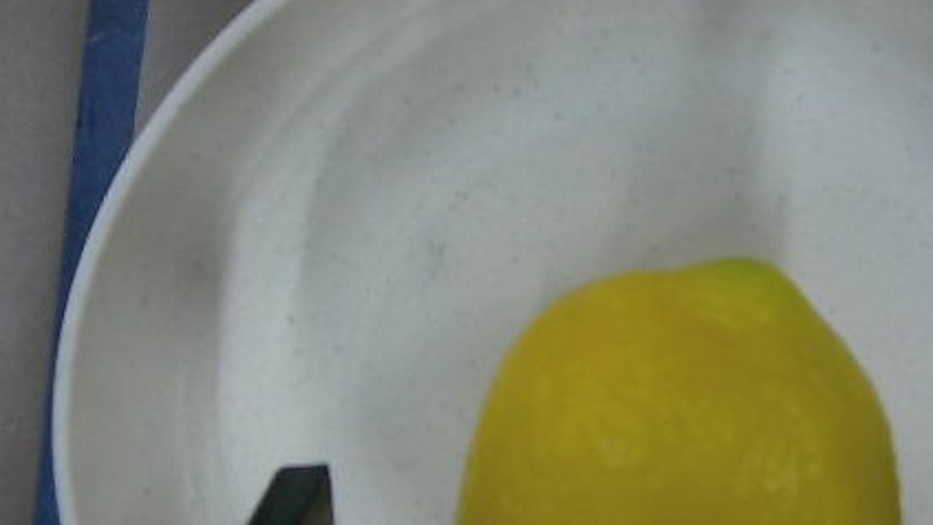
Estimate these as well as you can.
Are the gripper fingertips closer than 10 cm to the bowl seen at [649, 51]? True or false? true
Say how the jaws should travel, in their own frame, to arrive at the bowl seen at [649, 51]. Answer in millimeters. right by 2 mm, up by 66 mm and forward by 16 mm
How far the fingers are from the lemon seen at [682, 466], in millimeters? roughly 35 mm
